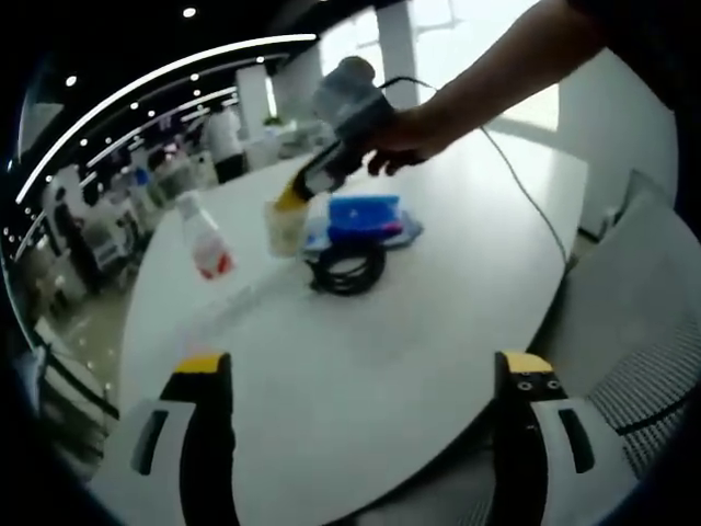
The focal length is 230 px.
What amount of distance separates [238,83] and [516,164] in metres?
5.791

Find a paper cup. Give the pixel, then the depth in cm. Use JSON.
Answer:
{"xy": [285, 228], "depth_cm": 30.2}

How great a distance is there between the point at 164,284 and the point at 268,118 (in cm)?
356.3

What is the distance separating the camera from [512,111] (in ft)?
5.259

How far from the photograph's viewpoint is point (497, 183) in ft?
1.860

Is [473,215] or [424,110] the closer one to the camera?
[424,110]

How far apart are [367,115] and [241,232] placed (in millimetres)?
423

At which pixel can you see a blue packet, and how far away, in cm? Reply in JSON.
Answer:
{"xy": [365, 213], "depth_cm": 41.4}

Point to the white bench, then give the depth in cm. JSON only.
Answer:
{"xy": [360, 384], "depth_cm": 21.0}

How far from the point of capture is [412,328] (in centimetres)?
25.6

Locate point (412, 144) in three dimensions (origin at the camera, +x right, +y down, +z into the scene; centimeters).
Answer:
(5.3, -11.6, 21.2)

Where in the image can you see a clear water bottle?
(205, 238)

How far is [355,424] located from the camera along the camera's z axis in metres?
0.175

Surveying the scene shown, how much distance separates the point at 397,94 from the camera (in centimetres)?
256.8

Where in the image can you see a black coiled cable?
[348,265]

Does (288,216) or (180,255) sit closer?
(288,216)

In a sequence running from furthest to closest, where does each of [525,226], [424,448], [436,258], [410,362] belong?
[525,226], [436,258], [410,362], [424,448]

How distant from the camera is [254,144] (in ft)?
8.503

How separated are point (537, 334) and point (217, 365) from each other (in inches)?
12.21

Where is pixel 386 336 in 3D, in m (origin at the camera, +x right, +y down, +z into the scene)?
(0.029, 0.088, 0.251)

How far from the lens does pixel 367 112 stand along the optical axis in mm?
186

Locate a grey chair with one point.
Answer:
[646,329]

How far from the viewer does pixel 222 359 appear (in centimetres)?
8.7
